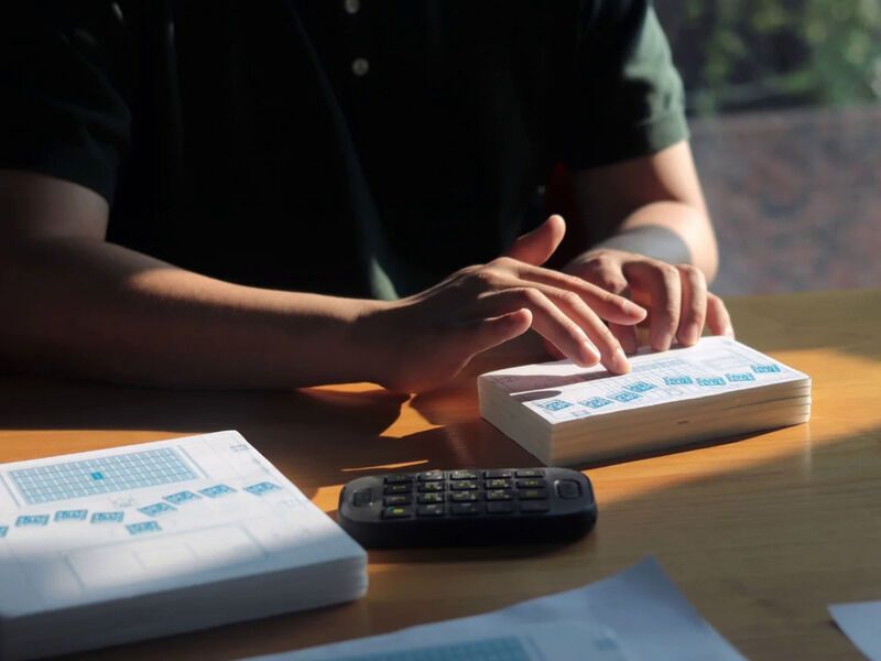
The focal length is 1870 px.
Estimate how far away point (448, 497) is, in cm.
103.4
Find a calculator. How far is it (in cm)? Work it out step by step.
Position in the image: (467, 507)
Edge pixels: (339, 511), (595, 505)
Span in the image = sqrt((595 - 339)^2 + (511 - 505)^2) = 256 px
Real span: about 14.0 cm
Depth = focal length * real span / span in the image = 1870 * 14.0 / 256 = 102.3 cm
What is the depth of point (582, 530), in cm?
102.4
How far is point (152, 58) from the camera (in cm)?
152.0
